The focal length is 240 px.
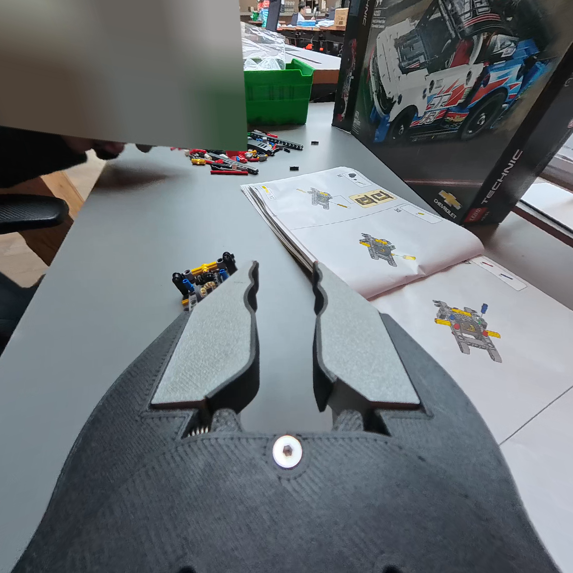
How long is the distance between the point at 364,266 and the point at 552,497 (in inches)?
7.33

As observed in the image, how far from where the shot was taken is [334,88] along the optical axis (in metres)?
0.754

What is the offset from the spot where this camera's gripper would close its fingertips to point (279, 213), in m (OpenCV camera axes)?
(-0.008, -0.082, 0.164)

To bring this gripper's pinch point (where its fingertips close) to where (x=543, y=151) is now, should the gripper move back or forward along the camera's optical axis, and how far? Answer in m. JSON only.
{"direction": "forward", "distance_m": 0.094}

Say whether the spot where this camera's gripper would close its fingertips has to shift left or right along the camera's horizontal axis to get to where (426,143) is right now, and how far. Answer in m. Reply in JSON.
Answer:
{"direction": "right", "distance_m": 0.200}

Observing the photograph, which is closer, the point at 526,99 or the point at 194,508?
the point at 194,508

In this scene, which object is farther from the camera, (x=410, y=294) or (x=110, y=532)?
(x=410, y=294)

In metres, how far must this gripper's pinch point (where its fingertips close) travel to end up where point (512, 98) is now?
0.283

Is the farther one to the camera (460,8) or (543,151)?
(460,8)

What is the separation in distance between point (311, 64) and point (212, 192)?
2.446ft

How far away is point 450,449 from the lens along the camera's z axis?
0.177 ft

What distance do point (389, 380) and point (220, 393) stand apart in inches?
1.86

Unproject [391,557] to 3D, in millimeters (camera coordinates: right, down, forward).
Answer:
(17, 42, 38)

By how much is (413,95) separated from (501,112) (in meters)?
0.162

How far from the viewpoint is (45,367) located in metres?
0.182

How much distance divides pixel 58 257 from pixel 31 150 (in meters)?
0.197

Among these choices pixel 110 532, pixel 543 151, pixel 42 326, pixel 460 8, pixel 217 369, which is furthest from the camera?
pixel 460 8

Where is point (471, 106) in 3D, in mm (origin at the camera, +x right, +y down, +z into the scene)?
(209, -204, 271)

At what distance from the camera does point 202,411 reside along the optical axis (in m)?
0.062

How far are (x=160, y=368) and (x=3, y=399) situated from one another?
193 mm

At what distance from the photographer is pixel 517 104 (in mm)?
227

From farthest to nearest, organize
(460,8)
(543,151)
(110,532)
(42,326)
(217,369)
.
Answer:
(460,8), (543,151), (42,326), (217,369), (110,532)

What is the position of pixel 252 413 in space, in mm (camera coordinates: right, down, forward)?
(-23, 85, 162)

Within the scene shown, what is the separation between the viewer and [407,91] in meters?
0.366

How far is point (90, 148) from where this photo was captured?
1.190ft

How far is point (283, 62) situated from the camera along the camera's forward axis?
62.9 centimetres

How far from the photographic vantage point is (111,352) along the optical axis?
0.191 meters
